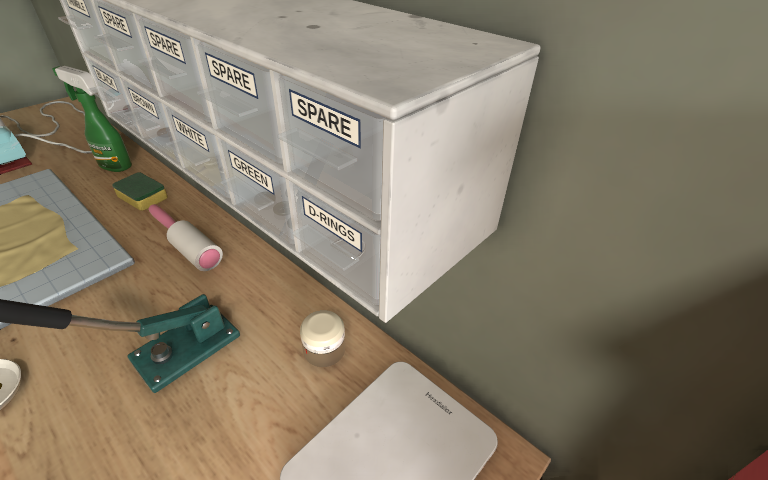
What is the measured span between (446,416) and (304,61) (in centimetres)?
45.4

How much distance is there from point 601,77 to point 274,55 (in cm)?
21.9

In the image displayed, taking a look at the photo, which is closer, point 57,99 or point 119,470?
point 119,470

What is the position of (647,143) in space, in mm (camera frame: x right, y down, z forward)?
(179, -66, 293)

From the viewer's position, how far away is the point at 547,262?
396 mm

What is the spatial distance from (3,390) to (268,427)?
36.3cm

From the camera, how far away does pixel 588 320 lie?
15.55 inches

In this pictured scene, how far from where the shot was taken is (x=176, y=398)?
574 millimetres

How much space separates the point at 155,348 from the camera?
1.964 ft

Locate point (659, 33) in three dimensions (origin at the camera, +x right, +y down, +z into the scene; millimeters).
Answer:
(167, -125, 260)

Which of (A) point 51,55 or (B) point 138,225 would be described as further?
(A) point 51,55

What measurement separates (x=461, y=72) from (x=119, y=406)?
59.2cm

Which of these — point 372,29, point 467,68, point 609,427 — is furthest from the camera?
point 609,427

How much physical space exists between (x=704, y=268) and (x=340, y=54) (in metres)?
0.293

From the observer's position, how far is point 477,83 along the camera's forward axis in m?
0.267

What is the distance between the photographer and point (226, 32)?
0.312 m

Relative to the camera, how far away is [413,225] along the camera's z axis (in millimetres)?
287

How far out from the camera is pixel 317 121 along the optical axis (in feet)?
0.873

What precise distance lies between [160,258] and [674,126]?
78.7cm

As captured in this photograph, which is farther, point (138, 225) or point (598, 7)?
point (138, 225)

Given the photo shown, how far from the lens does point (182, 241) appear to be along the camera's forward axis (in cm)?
75.2

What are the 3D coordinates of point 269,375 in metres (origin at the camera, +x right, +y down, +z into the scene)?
(-0.161, 0.191, 0.604)

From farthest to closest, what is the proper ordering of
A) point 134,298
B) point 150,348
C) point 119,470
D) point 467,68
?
1. point 134,298
2. point 150,348
3. point 119,470
4. point 467,68
